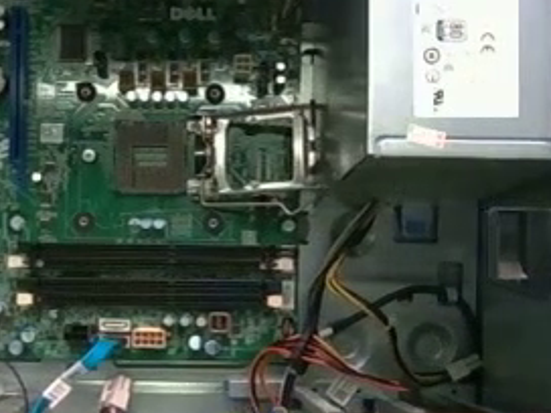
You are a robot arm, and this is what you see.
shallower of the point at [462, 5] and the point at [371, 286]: point at [462, 5]
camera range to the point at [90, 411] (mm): 455
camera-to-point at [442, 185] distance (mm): 420
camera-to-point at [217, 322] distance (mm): 456
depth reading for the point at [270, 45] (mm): 484
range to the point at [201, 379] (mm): 466
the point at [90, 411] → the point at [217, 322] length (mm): 93
